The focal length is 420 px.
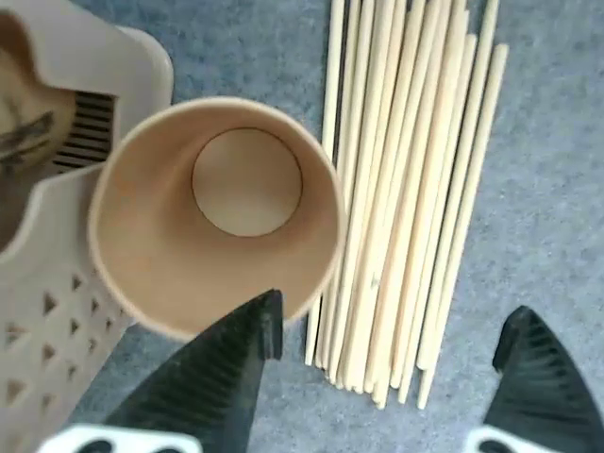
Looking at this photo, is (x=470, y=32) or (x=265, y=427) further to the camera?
(x=265, y=427)

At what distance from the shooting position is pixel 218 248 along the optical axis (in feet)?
0.636

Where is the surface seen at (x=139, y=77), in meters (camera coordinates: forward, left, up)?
(0.172, 0.070, 0.060)

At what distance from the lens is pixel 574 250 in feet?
0.734

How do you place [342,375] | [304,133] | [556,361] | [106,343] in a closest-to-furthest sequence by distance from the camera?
[556,361] → [304,133] → [106,343] → [342,375]

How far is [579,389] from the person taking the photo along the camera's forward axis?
0.290 ft

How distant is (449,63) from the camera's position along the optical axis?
192 millimetres

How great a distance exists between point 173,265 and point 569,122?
0.194 meters

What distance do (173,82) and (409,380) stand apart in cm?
19.4

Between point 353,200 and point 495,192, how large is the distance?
0.243ft

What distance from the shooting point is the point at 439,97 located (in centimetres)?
19.7

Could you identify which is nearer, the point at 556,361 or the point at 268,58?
the point at 556,361

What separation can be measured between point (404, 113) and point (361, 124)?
2.0 centimetres

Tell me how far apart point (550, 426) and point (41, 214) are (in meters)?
0.127

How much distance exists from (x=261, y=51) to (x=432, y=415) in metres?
0.216

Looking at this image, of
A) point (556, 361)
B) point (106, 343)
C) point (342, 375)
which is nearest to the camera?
point (556, 361)

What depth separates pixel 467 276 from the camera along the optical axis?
0.225 m

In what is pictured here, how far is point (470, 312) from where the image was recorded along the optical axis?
0.231 m

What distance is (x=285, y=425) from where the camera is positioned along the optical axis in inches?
9.57

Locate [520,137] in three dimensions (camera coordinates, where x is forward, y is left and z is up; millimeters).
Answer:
(208, -101, 44)

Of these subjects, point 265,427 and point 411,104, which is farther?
point 265,427

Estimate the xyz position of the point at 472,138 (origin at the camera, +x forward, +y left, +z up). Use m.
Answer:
(0.203, -0.076, 0.042)

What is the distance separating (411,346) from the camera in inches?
8.93
